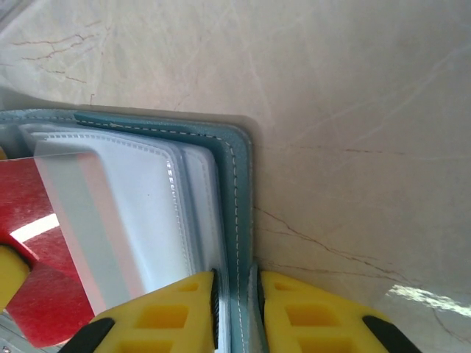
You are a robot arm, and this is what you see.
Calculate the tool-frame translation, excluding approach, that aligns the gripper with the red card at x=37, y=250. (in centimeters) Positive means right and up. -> (-7.2, 0.3)
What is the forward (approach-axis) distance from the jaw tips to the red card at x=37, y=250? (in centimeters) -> 1.3
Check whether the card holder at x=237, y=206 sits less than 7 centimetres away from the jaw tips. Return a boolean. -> True
